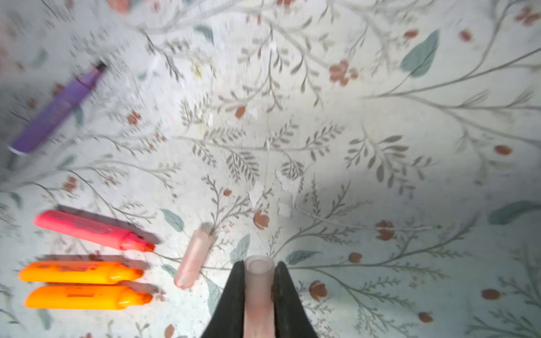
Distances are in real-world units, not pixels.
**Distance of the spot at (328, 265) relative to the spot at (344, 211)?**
35 mm

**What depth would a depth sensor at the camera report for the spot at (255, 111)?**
148 mm

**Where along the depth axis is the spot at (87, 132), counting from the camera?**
183 mm

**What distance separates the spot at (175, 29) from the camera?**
173 mm

